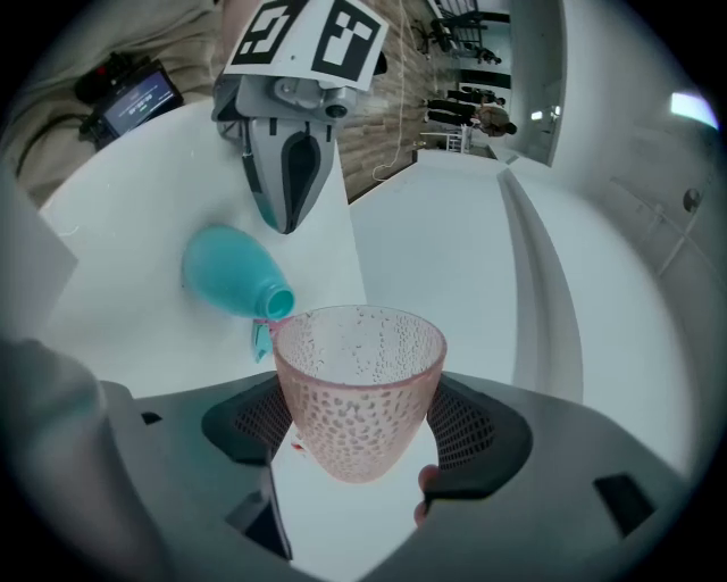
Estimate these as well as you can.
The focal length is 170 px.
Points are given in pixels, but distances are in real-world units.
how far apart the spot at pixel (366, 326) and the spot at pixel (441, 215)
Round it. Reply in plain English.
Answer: A string stretched from the spot at pixel (366, 326) to the spot at pixel (441, 215) would measure 1.36 m.
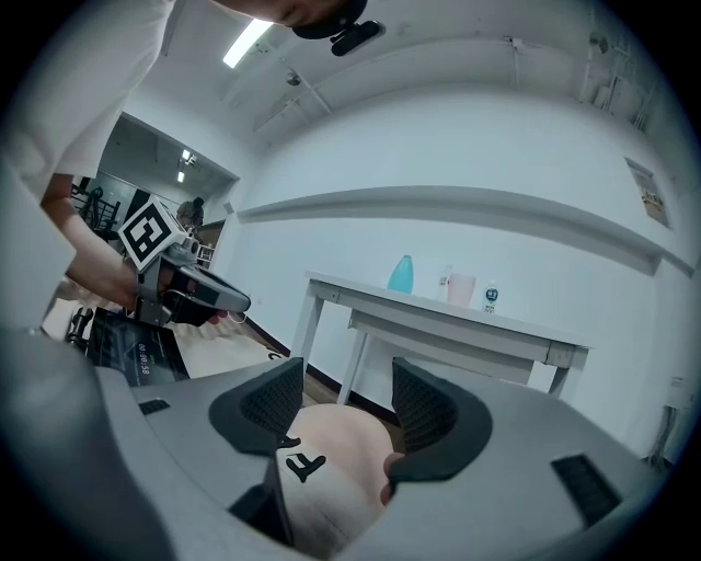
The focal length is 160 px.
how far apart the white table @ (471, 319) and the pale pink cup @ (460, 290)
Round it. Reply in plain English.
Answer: A string stretched from the white table @ (471, 319) to the pale pink cup @ (460, 290) would measure 0.14 m.
